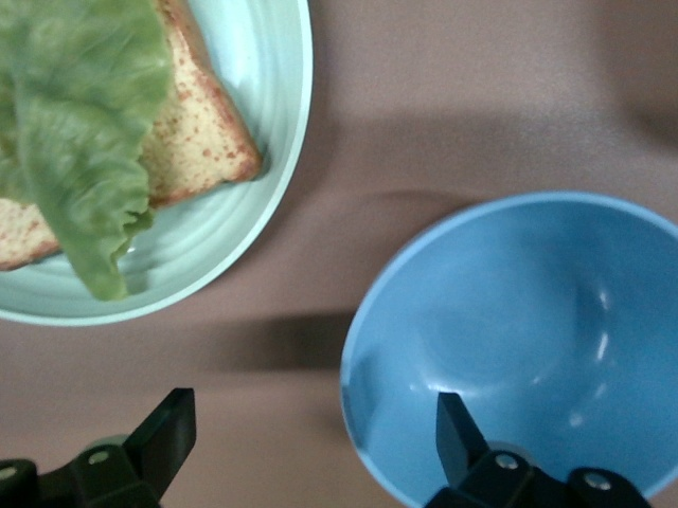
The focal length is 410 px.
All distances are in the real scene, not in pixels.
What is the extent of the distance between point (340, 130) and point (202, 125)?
56 mm

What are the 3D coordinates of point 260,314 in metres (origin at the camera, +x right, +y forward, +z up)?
(-0.039, 0.195, -0.027)

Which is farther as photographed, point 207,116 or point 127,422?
point 127,422

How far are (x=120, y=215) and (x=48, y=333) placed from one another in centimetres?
10.0

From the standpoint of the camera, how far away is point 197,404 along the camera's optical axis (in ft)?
0.686

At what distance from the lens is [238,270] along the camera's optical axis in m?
0.189

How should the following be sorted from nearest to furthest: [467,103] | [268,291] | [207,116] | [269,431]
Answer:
[207,116] → [467,103] → [268,291] → [269,431]

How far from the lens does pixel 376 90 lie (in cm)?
16.8

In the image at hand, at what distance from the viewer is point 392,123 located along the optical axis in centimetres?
17.2

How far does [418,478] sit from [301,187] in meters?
0.131

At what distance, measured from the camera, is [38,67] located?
0.132m

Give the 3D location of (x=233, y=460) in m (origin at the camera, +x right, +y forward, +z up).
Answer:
(-0.058, 0.219, -0.109)

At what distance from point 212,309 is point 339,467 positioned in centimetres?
11.0

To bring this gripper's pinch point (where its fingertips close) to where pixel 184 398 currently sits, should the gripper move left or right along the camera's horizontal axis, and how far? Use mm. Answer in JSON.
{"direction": "left", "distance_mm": 44}

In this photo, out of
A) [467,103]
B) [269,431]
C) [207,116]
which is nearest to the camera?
[207,116]

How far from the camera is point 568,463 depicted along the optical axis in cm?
17.4

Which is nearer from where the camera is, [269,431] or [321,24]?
[321,24]

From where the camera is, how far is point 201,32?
0.153 meters

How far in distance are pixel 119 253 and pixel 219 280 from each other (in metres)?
0.046

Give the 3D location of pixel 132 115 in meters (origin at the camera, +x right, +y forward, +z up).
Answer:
(-0.069, 0.135, 0.047)

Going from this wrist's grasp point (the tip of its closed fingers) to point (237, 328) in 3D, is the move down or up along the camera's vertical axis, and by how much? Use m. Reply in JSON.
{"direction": "up", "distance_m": 0.028}

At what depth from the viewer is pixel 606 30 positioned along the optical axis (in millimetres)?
162

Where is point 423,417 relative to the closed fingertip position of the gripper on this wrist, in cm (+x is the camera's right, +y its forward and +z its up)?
(4.8, 2.4, -1.1)

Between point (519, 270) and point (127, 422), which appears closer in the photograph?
point (519, 270)

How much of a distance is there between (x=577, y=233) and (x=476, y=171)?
0.048 m

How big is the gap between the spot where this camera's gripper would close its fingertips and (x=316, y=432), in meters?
0.058

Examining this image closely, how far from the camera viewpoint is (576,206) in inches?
5.17
